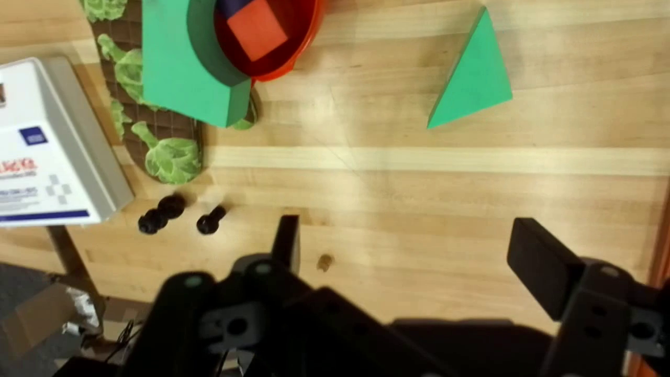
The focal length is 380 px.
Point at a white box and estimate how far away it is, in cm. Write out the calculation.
Position in the image: (51, 147)
Edges: (63, 57), (67, 224)
Span in the image = sqrt((67 - 63)^2 + (224 - 57)^2) = 167 px
Physical span: about 21.1 cm
Distance from the camera = focal length * physical span / span in the image = 380 * 21.1 / 167 = 48.0 cm
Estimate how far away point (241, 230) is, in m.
0.52
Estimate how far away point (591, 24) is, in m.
0.30
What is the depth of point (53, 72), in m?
0.44
